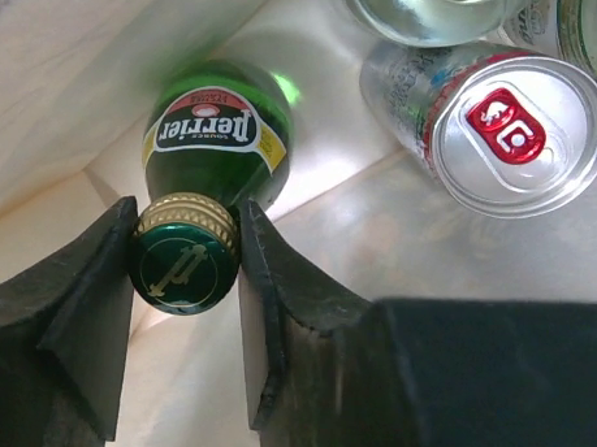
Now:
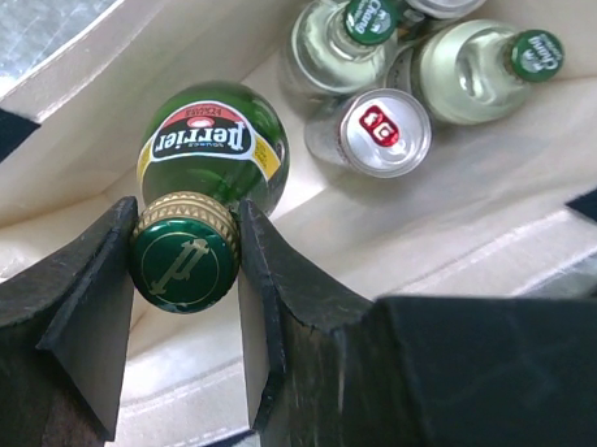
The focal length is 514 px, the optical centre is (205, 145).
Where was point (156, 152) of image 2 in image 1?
moved
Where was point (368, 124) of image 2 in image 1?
[486, 122]
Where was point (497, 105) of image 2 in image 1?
out of view
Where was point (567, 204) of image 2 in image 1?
out of view
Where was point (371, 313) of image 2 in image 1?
on the gripper
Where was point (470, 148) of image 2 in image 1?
out of view
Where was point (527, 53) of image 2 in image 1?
out of view
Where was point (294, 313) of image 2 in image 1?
on the gripper
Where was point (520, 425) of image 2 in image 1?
on the gripper
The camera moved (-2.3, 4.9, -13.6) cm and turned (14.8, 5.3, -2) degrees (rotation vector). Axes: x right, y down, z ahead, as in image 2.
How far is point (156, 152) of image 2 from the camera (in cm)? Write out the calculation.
In image 1: it moved, so can't triangulate
Depth by eye ≈ 18.2 cm
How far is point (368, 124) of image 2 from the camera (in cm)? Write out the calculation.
In image 1: (486, 122)
Lens distortion: small
Corrected for the turn = (486, 122) rotated by (-14.8, -5.3, 2) degrees = (431, 264)
Parallax in y = 264 − 124 = 140 px
Pixels from centre = 264 − 145 = 119 px
Depth = (focal length × move down − pixels from centre × move ahead) / parallax = (514 × 4.9 − 119 × (-13.6)) / 140 = (2518.6 − (-1618.4)) / 140 = 4137 / 140 = 29.6 cm
